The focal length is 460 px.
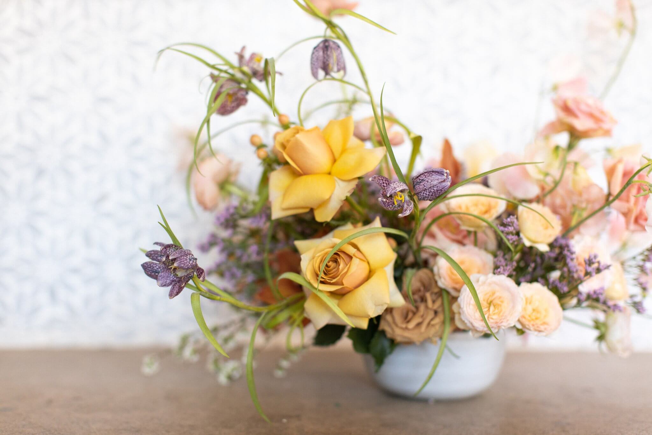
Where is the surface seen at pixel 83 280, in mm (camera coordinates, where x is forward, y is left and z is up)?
(906, 478, -124)

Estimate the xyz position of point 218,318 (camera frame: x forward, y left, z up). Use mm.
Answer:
(910, 213, -200)

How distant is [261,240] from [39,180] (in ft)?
1.67

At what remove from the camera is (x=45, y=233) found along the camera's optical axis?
0.90m

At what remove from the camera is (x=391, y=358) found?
0.62 meters

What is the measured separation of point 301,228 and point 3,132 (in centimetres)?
65

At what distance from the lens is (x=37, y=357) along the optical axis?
854 mm

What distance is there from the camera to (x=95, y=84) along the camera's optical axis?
90 cm

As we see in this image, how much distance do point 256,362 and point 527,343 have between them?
55 centimetres

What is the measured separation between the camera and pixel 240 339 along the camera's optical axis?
92 cm

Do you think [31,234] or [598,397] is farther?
[31,234]

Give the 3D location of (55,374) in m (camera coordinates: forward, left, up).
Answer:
(0.77, 0.45, -0.26)

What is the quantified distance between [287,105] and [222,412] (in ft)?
1.85

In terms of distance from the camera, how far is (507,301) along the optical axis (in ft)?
1.57

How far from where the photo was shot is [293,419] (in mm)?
586

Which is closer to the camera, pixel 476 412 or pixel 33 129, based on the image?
pixel 476 412

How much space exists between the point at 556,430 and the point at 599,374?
297mm

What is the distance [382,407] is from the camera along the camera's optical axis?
0.63 metres

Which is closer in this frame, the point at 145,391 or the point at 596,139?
the point at 145,391

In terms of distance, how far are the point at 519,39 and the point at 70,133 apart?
2.97ft

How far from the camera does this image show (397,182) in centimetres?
41
